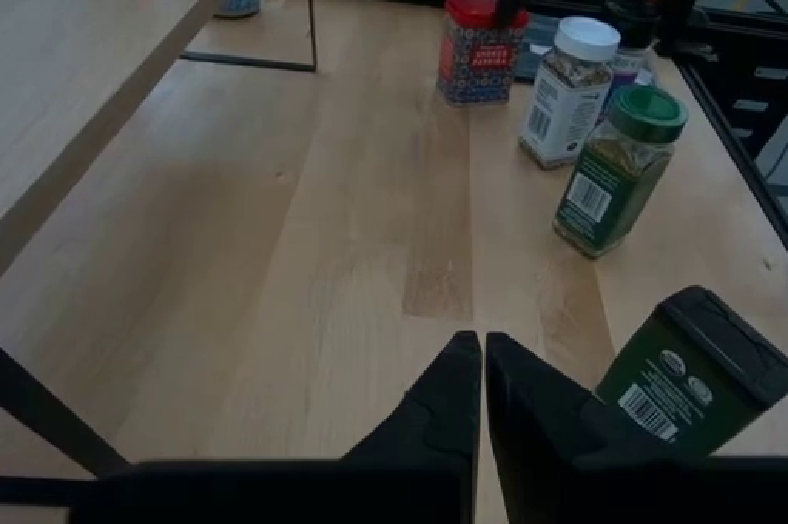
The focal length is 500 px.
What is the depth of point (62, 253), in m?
0.301
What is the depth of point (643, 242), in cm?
36.8
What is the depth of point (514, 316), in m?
0.310
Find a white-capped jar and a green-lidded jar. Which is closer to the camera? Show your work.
White-capped jar: at (574, 79), depth ≈ 35.7 cm
Green-lidded jar: at (628, 150), depth ≈ 29.1 cm
Comparison: 29.1 < 35.7
Closer to the camera: green-lidded jar
